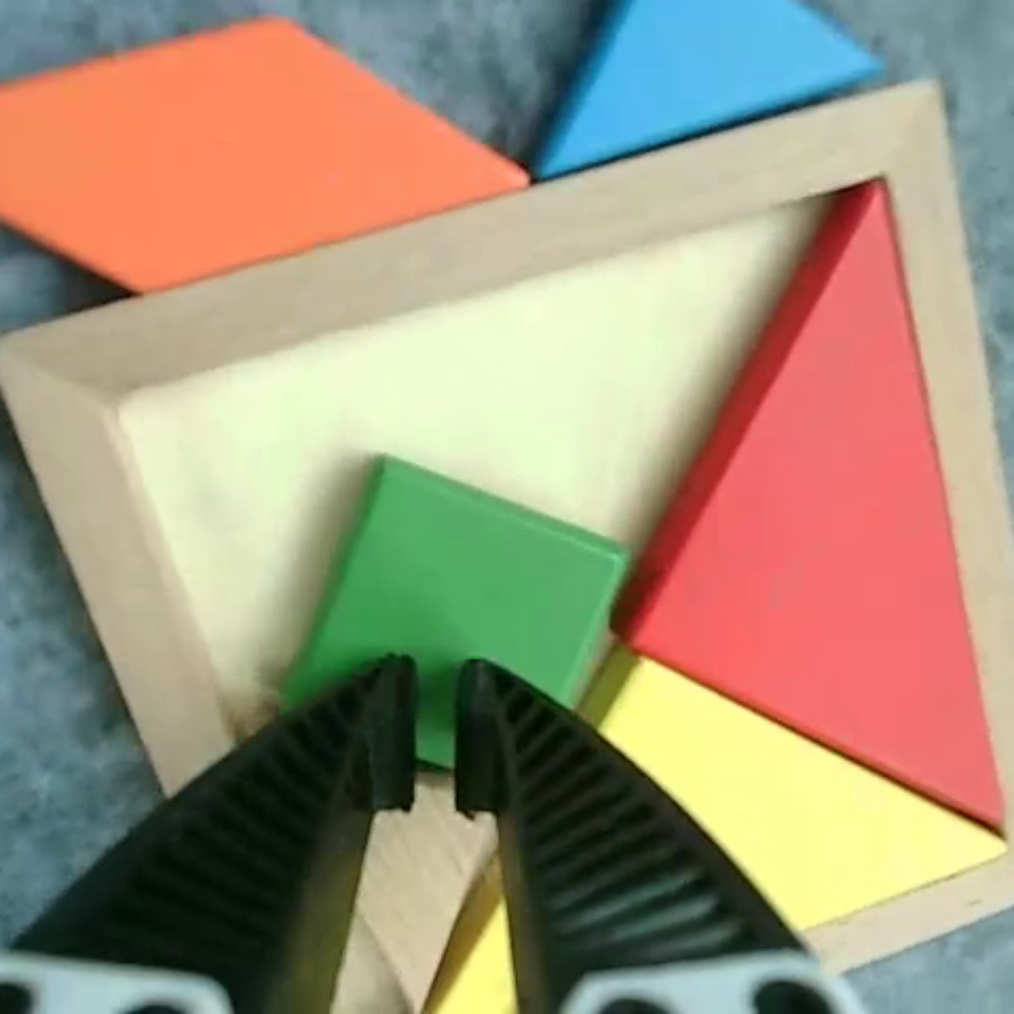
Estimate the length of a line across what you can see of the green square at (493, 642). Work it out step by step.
True span: about 3.7 cm
Edges: (328, 579), (589, 679)
Span in the image = sqrt((589 - 328)^2 + (679 - 579)^2) = 280 px
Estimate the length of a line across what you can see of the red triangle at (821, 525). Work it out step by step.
True span: about 4.2 cm
Edges: (645, 559), (944, 503)
Span in the image = sqrt((944 - 645)^2 + (559 - 503)^2) = 304 px
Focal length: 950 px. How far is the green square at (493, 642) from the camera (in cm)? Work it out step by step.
Depth = focal length * true span / span in the image = 950 * 3.7 / 280 = 12.6 cm
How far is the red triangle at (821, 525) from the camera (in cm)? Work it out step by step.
Depth = focal length * true span / span in the image = 950 * 4.2 / 304 = 13.1 cm
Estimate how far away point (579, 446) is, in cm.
12.8
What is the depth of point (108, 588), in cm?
11.5
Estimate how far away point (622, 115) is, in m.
0.12
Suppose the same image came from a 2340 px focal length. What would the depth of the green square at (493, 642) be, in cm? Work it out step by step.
Depth = focal length * true span / span in the image = 2340 * 3.7 / 280 = 30.9 cm
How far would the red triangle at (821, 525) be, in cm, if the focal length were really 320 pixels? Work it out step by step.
Depth = focal length * true span / span in the image = 320 * 4.2 / 304 = 4.4 cm
